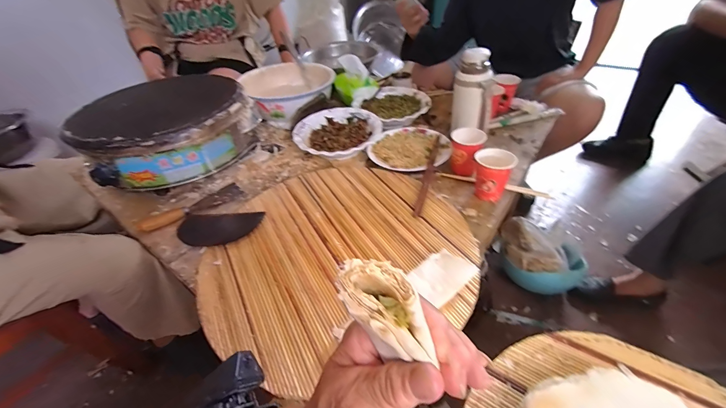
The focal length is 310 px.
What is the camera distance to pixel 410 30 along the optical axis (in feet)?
3.411

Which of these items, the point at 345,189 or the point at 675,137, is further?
the point at 675,137

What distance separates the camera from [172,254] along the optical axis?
563 millimetres

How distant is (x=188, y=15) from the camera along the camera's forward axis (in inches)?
46.53

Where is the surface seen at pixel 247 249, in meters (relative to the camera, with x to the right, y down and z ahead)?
(-0.203, 0.080, 0.539)

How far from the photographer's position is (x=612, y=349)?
54.8cm

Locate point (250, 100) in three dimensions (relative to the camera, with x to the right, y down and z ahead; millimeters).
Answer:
(-291, -267, 787)

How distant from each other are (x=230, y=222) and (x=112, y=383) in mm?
725

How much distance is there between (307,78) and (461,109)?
0.553 meters

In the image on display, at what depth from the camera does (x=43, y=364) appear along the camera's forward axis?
672 mm

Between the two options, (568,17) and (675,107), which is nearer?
(568,17)

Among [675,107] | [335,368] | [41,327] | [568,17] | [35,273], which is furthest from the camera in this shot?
[675,107]

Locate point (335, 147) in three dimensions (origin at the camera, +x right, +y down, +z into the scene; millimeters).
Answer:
(-66, -139, 747)

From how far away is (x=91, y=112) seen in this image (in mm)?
789

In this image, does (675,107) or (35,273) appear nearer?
(35,273)

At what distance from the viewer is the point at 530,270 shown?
0.887m

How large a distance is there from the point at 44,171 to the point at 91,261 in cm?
49.0

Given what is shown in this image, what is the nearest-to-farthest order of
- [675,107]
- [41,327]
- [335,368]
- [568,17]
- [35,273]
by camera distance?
[335,368], [35,273], [41,327], [568,17], [675,107]

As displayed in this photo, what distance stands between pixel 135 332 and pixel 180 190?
0.353 metres

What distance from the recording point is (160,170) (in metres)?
0.652

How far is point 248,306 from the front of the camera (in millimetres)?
458

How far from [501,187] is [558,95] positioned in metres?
0.705

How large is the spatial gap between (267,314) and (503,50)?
1.304 m
